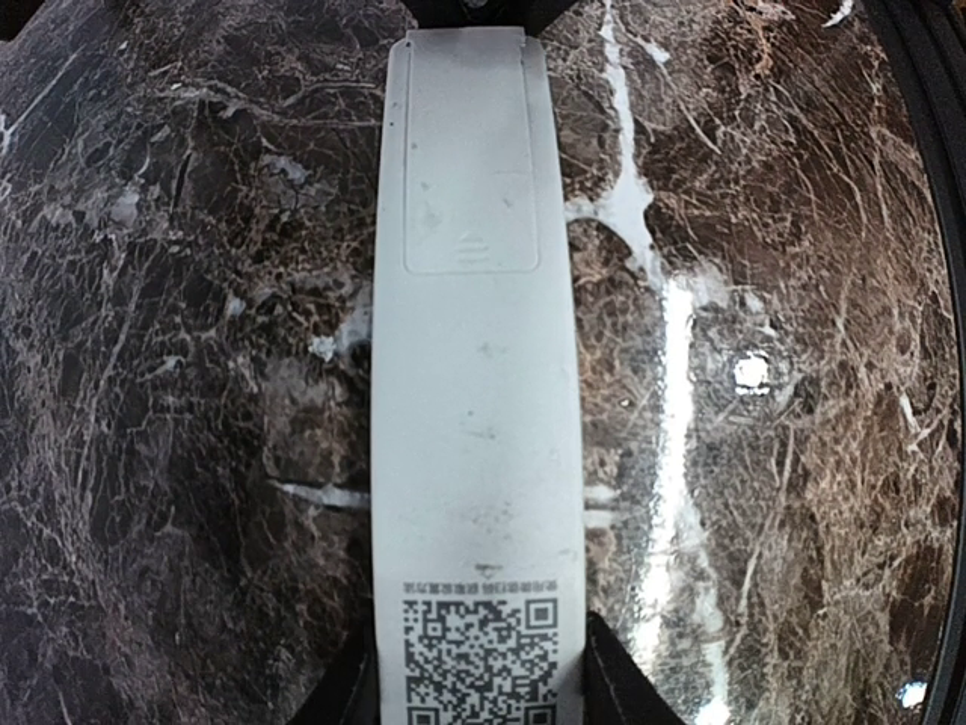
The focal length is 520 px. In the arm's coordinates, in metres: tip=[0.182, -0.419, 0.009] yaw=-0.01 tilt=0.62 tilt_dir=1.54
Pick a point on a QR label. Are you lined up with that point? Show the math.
QR label: pixel (480, 656)
Spot straight below the gripper: (482, 633)
Gap right in the picture: about 0.000 m
Gap up in the picture: about 0.003 m
Picture right, in the arm's axes = (cos(yaw), sin(yaw)) = (cos(-0.01), sin(-0.01)) = (1.000, -0.010)
Picture up, in the arm's axes = (-sin(yaw), cos(yaw)) = (0.010, 1.000)
Move = gap right * picture right + gap up * picture up = 0.000 * (1.000, -0.010) + 0.003 * (0.010, 1.000) = (0.000, 0.003) m
New position = tip + move = (0.182, -0.419) + (0.000, 0.003) = (0.182, -0.416) m
Distance to move = sqrt(0.000^2 + 0.003^2) = 0.003 m
Lined up (within 0.02 m)? 0.003 < 0.02, so yes
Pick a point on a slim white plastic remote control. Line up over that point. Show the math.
Slim white plastic remote control: pixel (477, 482)
Spot straight below the gripper: (482, 633)
Gap right in the picture: about 0.000 m
Gap up in the picture: about 0.032 m
Picture right, in the arm's axes = (cos(yaw), sin(yaw)) = (cos(-0.01), sin(-0.01)) = (1.000, -0.010)
Picture up, in the arm's axes = (-sin(yaw), cos(yaw)) = (0.010, 1.000)
Move = gap right * picture right + gap up * picture up = 0.000 * (1.000, -0.010) + 0.032 * (0.010, 1.000) = (0.000, 0.032) m
New position = tip + move = (0.182, -0.419) + (0.000, 0.032) = (0.182, -0.387) m
Distance to move = sqrt(0.000^2 + 0.032^2) = 0.032 m
Already lined up (within 0.02 m)? 0.032 >= 0.02, so no
